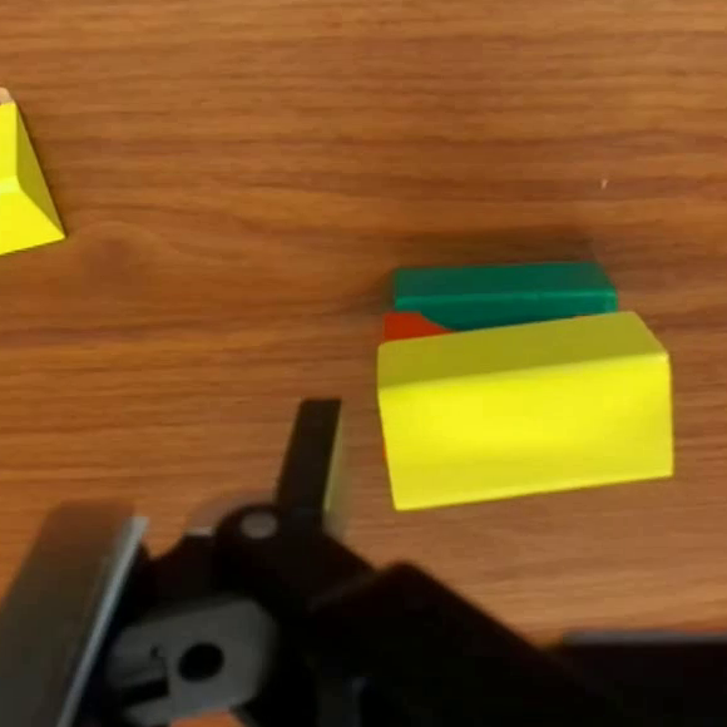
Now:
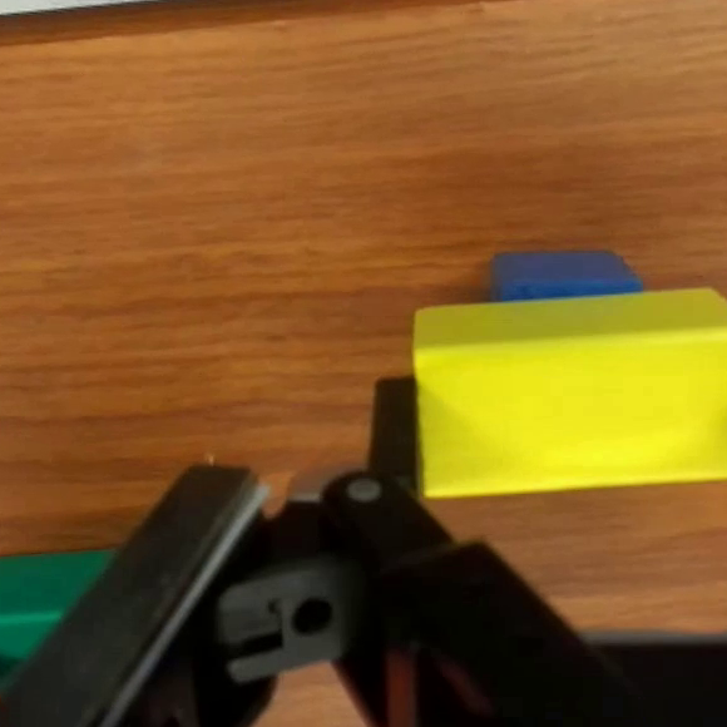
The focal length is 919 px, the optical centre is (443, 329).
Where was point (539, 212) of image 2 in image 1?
out of view
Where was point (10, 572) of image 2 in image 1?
[435, 273]
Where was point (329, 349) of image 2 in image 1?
[724, 85]
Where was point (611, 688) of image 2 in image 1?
on the gripper
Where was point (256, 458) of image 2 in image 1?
[644, 184]
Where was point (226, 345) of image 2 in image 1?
[636, 78]
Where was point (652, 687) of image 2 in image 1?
on the gripper
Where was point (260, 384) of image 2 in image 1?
[659, 115]
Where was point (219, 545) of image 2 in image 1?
on the gripper
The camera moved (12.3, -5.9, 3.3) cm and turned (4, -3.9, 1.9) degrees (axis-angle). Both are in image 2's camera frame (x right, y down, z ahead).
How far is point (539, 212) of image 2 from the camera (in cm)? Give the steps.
Match in image 1: out of view, so can't triangulate
Estimated depth ≈ 21.6 cm
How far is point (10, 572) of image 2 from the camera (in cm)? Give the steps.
Match in image 1: (435, 273)
Lens distortion: small
Without the rotation = (435, 273) rotated by (-4, 3.9, -1.9) degrees = (497, 336)
Parallax in x = 497 − 10 = 487 px
Pixels from centre = 497 − 443 = 54 px
Depth = (focal length × move right − pixels from centre × move ahead) ÷ parallax = (919 × 12.3 − 54 × 3.3) ÷ 487 = (11303.7 − 178.2) ÷ 487 = 11125.5 ÷ 487 = 22.8 cm
